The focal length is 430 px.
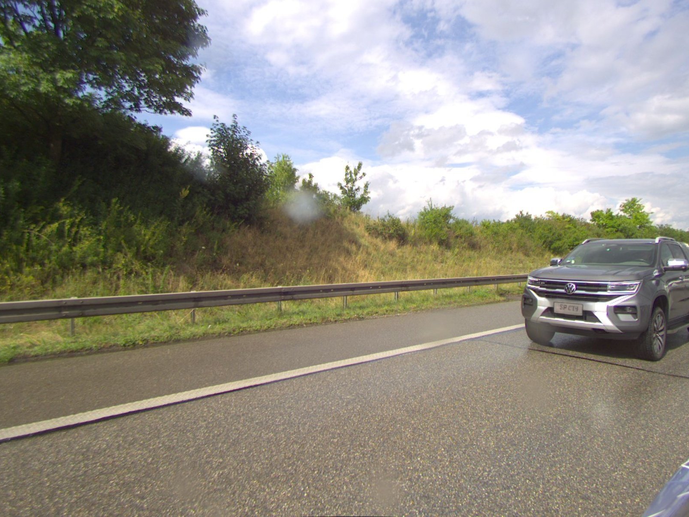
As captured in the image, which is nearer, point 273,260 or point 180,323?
point 180,323

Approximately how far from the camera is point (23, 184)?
35.5 ft

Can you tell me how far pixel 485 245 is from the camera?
2981 cm

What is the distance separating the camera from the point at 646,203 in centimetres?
5577

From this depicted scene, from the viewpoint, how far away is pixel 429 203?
92.6 feet

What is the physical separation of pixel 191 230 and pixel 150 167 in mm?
3119

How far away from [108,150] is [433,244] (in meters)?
18.1

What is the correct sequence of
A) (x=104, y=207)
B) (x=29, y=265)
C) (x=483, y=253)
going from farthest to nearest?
(x=483, y=253) → (x=104, y=207) → (x=29, y=265)

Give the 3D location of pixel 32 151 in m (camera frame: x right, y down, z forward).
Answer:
(-8.48, -2.79, 11.74)

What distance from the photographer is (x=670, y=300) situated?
21.0 ft

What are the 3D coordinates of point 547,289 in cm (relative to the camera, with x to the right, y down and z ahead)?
(324, 47, 676)

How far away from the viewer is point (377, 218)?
83.1 ft

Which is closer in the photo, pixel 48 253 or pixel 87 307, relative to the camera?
pixel 87 307

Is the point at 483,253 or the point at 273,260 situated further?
the point at 483,253

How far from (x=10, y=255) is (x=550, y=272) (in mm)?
10925

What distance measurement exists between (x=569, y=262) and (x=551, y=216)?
38.6 metres

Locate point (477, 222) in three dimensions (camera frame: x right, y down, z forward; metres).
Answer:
(9.73, -2.56, 31.04)

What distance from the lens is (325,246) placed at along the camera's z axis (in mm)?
17905

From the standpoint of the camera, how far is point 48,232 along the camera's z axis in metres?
10.0

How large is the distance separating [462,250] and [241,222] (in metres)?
16.0

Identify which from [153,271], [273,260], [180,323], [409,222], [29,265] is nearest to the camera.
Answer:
[180,323]

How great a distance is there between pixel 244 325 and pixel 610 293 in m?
6.27

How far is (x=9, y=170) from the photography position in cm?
1062
